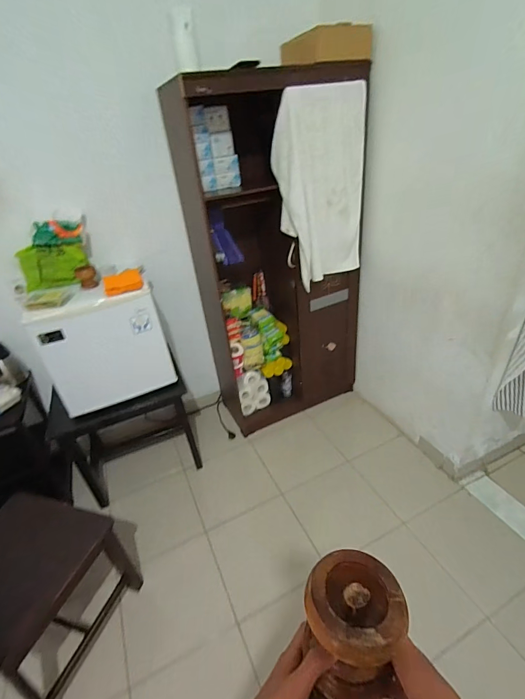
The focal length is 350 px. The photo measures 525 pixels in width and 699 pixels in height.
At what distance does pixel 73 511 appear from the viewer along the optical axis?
4.472 ft

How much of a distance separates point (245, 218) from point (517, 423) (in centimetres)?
162.2

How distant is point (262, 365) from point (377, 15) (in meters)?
1.52

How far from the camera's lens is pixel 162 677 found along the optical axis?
3.803ft

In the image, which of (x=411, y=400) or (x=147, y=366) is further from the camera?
(x=411, y=400)

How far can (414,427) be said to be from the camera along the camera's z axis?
1778 mm

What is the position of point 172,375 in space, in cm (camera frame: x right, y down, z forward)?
(-41.4, 12.0, 160.9)

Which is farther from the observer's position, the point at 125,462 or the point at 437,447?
the point at 125,462

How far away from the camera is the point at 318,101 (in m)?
1.31

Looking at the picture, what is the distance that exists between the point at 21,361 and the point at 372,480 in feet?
5.97

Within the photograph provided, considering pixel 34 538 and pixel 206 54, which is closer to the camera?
pixel 34 538

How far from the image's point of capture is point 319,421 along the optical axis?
2.01 metres

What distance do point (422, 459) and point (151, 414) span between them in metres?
1.44

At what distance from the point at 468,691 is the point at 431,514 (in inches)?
21.38

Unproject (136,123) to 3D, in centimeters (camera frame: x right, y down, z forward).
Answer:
(-56.6, -101.9, 158.1)

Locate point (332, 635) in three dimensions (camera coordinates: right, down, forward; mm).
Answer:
(64, 259, 316)

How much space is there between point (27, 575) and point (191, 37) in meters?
1.97

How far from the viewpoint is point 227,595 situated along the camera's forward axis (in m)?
1.34

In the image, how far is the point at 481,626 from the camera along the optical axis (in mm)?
1209

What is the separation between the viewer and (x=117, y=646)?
1.23m

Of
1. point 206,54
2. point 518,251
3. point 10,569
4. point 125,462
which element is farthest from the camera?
point 125,462

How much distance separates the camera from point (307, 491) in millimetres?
1710

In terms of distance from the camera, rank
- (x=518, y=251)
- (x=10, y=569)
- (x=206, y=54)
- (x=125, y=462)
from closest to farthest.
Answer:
(x=518, y=251) < (x=10, y=569) < (x=206, y=54) < (x=125, y=462)
